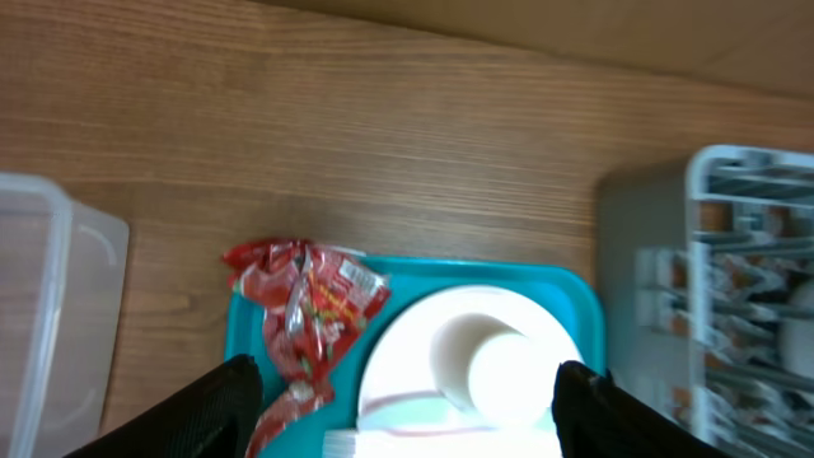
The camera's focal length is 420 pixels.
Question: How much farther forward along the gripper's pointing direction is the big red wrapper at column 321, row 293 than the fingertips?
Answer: About 18.2 centimetres.

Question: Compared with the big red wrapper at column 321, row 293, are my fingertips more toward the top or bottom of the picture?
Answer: Bottom.

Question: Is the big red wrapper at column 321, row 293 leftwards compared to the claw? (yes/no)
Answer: Yes.

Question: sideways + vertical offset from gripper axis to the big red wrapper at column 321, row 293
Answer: 6.4 centimetres to the left, 10.4 centimetres down.

